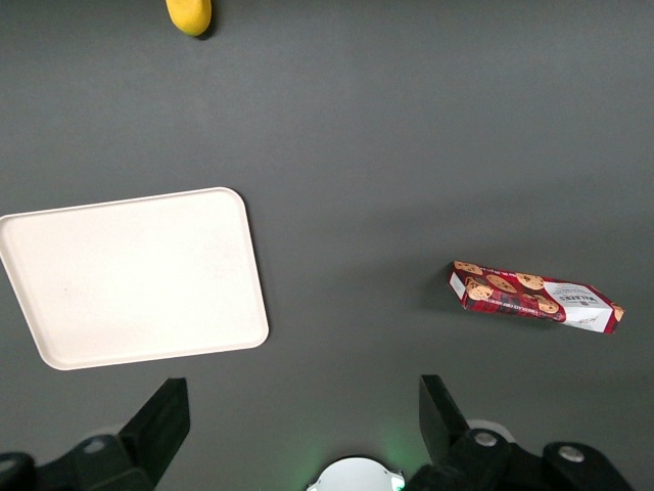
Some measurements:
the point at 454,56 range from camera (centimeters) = 47
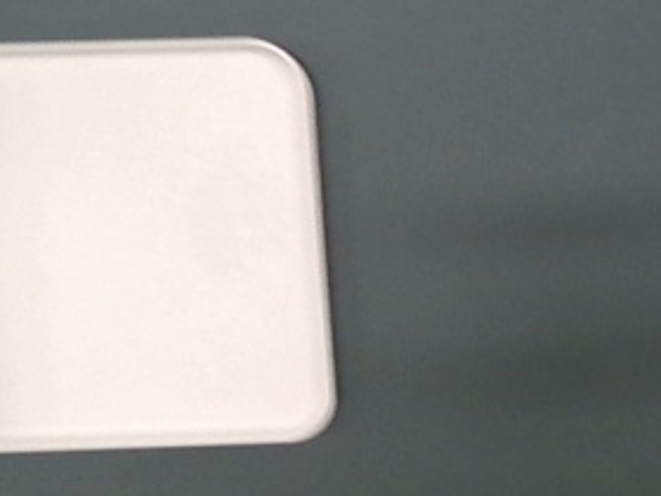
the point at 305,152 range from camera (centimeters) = 51
